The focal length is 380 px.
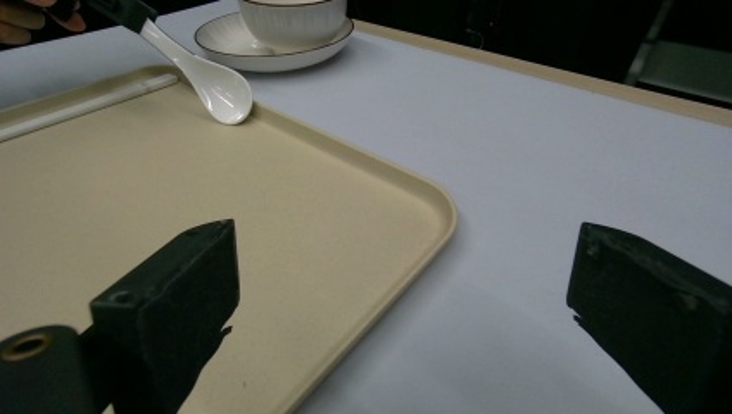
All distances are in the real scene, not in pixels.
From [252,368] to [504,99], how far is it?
0.32m

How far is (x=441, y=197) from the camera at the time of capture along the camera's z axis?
234 mm

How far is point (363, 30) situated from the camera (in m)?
0.50

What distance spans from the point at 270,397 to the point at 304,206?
11.9cm

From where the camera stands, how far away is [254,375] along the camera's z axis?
166 mm

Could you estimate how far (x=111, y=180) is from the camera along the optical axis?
0.27 m

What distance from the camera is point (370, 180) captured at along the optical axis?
262 mm

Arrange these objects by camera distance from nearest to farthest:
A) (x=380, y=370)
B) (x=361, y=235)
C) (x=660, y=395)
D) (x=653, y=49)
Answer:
1. (x=660, y=395)
2. (x=380, y=370)
3. (x=361, y=235)
4. (x=653, y=49)

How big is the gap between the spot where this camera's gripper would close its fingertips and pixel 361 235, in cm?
11.4

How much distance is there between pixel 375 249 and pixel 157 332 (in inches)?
6.36

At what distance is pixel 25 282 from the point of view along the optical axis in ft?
0.68

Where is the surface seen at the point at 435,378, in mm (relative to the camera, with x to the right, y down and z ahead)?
(32, 77, 167)

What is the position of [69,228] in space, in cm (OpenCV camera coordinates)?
(-18.8, 1.4, 23.6)

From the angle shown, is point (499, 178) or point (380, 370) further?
point (499, 178)

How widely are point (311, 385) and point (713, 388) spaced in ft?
0.42

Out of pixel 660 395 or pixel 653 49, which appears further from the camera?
pixel 653 49

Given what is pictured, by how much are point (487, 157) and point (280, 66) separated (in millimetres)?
230

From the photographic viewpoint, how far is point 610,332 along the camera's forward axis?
7.6cm

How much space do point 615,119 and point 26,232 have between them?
0.45 meters

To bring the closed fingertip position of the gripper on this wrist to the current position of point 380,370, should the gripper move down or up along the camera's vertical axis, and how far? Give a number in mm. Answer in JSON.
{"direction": "down", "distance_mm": 68}

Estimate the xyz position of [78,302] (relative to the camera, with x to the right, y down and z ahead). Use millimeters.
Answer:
(-151, 51, 196)

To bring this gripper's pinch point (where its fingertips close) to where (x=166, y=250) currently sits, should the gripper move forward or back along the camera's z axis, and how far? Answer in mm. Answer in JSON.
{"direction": "back", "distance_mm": 39}

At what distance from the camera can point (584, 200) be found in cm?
25.1

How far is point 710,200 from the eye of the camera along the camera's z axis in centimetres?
24.9

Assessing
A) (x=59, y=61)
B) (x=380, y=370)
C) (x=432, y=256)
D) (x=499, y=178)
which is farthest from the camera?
(x=59, y=61)

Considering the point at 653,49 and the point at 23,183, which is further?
the point at 653,49

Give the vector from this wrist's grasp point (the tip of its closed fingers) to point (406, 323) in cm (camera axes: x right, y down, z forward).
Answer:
(1.2, 5.2, 7.5)
